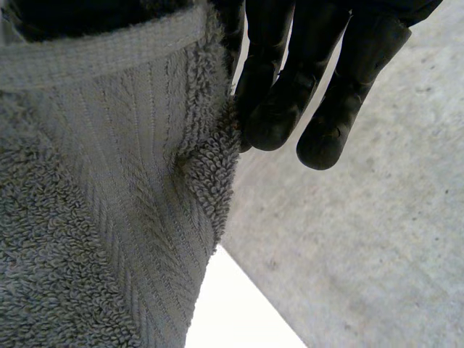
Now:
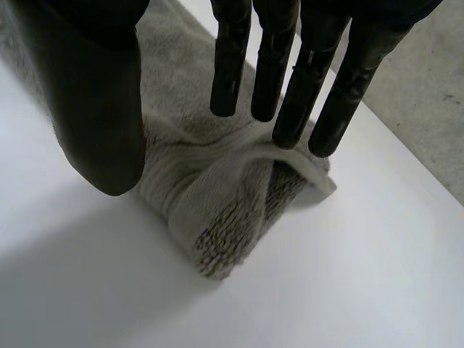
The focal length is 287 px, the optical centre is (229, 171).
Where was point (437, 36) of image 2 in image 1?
[330, 278]
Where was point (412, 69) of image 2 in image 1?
[317, 299]
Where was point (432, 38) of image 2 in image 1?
[327, 279]
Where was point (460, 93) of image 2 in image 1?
[355, 325]
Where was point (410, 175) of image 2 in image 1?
out of view
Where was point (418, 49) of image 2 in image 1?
[320, 285]
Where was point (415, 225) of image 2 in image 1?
out of view
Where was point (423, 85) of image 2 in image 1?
[327, 314]
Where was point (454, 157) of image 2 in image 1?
out of view
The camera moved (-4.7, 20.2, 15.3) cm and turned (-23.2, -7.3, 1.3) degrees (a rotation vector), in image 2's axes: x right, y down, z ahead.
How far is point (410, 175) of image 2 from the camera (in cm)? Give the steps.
Match in image 1: out of view, so can't triangulate
Depth ≈ 51.5 cm
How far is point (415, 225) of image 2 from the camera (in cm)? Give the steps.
Match in image 1: out of view, so can't triangulate
Depth ≈ 42.3 cm
